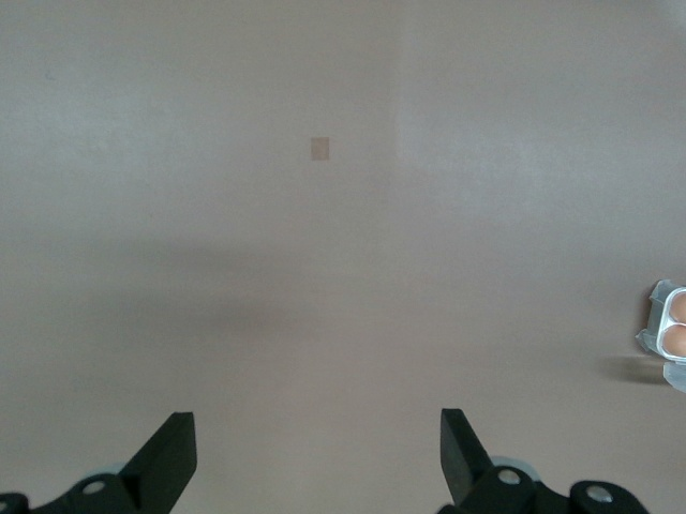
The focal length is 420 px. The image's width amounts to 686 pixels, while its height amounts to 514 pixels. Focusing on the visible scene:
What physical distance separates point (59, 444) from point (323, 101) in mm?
642

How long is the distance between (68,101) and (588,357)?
0.803 meters

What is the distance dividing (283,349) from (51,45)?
511 mm

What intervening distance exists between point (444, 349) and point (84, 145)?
57.4cm

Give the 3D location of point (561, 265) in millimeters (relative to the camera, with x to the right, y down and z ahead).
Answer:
(296, 5, 570)

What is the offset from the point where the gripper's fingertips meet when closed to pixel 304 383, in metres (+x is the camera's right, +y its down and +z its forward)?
(-0.050, 0.116, 0.440)

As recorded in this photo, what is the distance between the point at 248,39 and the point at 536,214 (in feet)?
1.467

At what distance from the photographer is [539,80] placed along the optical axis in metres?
0.535

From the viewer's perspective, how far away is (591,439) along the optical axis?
1.991ft

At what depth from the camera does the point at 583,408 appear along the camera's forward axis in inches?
23.63

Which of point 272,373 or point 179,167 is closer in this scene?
point 179,167

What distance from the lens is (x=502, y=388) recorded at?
599 mm

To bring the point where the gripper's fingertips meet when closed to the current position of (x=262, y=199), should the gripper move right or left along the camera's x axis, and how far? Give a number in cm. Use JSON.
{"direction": "left", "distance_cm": 10.5}

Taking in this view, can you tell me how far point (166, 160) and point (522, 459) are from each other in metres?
0.669

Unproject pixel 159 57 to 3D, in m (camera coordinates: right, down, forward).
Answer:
(-0.246, -0.269, 0.542)

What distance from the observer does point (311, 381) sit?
0.604 m

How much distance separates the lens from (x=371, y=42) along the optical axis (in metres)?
0.532

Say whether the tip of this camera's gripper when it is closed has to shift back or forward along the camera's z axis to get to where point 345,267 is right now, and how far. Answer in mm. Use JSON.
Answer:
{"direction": "forward", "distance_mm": 413}

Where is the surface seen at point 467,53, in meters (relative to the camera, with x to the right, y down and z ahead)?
(0.157, -0.269, 0.532)

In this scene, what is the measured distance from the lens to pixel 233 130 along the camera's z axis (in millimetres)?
553

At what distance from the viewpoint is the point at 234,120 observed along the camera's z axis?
552mm

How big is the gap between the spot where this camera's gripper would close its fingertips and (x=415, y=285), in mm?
429

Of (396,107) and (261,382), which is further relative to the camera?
(261,382)

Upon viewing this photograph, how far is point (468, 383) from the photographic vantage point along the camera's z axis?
23.57 inches
